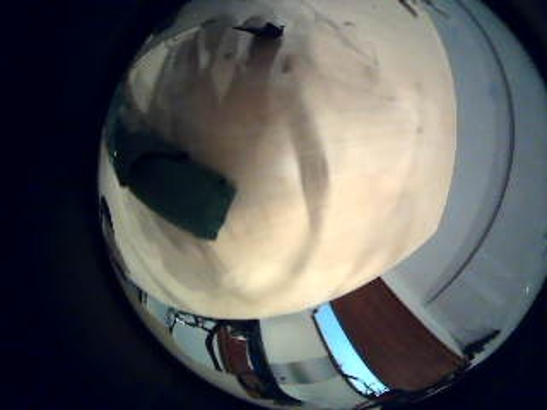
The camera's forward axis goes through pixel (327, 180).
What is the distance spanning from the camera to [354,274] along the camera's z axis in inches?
5.16

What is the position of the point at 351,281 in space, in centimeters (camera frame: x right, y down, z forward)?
(2.9, 12.7, 13.4)

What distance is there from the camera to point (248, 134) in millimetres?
57

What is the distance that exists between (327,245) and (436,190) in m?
0.174

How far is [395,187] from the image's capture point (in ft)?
0.359

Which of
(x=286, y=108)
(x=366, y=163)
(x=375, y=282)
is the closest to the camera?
(x=286, y=108)

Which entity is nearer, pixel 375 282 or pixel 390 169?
pixel 390 169

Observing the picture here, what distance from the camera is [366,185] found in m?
0.095

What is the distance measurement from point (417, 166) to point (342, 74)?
0.111 metres

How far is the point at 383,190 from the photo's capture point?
0.104 metres

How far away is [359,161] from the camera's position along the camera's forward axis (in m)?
0.087

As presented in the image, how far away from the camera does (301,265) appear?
0.315ft

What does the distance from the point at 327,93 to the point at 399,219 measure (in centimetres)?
13.8

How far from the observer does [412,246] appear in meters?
0.178

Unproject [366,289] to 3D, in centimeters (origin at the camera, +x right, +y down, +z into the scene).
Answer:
(38.6, 110.3, 101.4)

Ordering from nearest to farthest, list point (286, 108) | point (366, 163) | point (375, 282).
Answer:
point (286, 108), point (366, 163), point (375, 282)

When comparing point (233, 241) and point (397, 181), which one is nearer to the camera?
point (233, 241)

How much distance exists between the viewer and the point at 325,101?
0.067 m

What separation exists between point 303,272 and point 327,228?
0.172 feet

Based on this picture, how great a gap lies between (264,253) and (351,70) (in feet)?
0.456

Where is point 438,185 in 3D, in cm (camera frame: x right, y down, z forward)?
(16.2, 0.7, 15.2)

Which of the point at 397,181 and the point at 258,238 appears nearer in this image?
the point at 258,238

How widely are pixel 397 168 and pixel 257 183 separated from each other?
10.7 cm
